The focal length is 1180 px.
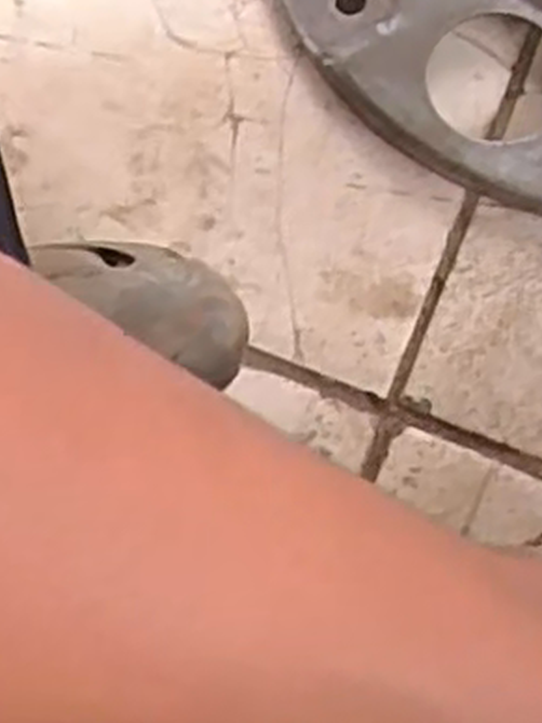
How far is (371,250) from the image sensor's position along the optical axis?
0.392 m

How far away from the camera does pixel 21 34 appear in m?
0.415

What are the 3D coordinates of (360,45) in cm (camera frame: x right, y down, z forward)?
(3.0, -10.9, 39.6)

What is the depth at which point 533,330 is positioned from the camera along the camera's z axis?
0.379 meters

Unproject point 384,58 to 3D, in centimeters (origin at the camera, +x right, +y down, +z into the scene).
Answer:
(3.8, -10.3, 39.2)

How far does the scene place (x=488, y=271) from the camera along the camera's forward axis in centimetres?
38.5

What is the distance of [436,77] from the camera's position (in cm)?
39.6

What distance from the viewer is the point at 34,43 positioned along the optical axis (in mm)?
415

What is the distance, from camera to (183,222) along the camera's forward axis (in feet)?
1.319

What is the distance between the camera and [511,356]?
0.379 m

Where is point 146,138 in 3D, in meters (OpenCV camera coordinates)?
(-0.043, -0.077, 0.408)

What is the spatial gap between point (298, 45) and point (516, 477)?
0.165 metres

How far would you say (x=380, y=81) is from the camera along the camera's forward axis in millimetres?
390
